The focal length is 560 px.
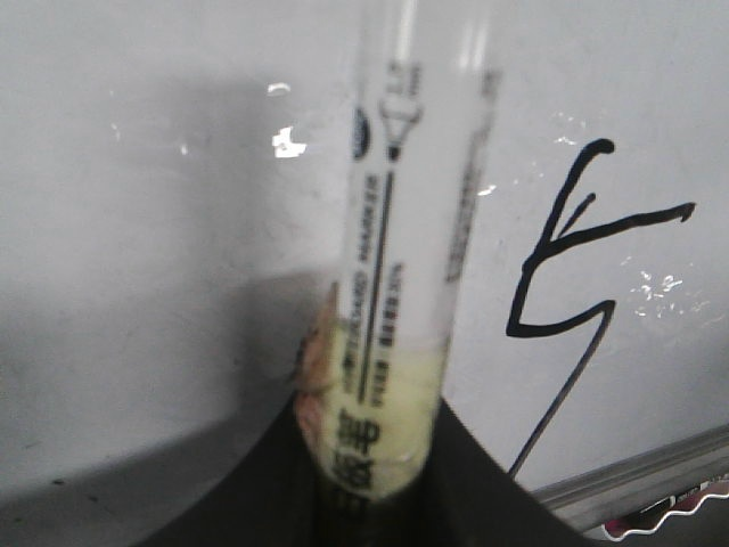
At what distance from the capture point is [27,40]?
8.5 cm

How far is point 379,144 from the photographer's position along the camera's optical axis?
62mm

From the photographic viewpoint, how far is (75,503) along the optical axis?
0.117 m

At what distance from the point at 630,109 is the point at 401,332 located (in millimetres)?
99

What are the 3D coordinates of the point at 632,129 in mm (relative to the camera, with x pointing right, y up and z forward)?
(65, 30, 138)

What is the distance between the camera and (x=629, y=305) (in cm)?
16.3

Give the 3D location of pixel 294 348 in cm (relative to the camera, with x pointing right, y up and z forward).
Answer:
(-1.5, -2.1, 12.2)

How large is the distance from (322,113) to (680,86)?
9.3cm

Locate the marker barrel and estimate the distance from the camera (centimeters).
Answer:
(393, 286), 6.7 centimeters

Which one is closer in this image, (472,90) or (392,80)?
(392,80)

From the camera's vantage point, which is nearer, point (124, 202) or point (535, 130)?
point (124, 202)

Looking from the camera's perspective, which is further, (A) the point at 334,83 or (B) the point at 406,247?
(A) the point at 334,83

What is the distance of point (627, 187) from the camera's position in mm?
145

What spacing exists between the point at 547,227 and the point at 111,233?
9.8 cm

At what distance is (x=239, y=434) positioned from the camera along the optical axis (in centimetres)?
12.5

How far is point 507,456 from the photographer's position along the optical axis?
6.49 inches

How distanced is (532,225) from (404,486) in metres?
0.079

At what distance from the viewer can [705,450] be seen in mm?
209
